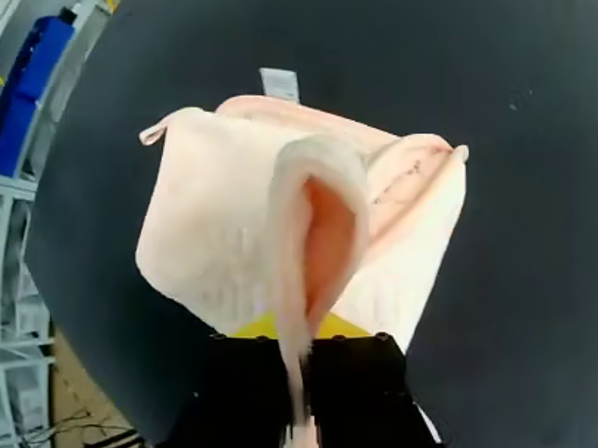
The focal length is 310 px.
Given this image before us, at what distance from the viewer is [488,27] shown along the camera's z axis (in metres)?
0.19

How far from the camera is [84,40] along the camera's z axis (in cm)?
147.5

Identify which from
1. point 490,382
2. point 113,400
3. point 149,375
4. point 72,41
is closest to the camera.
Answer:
point 490,382

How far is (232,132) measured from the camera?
0.22 meters

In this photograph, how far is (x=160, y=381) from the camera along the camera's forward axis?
28.8 centimetres

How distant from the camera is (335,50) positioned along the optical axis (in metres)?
0.24

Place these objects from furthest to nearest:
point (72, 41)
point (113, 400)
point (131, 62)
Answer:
point (72, 41), point (131, 62), point (113, 400)

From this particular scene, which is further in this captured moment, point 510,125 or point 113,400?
point 113,400

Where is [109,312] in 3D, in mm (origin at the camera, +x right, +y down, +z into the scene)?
(-239, 116, 329)

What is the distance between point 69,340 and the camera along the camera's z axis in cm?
37.7

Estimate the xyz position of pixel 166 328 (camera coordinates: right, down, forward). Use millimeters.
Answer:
(-136, 110, 287)

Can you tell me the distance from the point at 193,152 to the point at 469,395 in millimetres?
278

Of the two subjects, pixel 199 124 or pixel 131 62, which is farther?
pixel 131 62

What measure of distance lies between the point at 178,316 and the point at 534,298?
308mm

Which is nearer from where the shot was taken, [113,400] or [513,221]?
[513,221]

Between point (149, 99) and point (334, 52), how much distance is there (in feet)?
0.78

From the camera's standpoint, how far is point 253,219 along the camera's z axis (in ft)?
0.71

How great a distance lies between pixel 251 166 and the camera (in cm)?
21.4

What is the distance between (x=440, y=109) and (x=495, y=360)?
19.2 centimetres

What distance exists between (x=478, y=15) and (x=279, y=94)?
194 mm

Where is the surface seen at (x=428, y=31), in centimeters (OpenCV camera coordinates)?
(11.1, -16.2, 21.0)

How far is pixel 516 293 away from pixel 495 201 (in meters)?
0.07

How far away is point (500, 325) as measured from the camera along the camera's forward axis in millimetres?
177
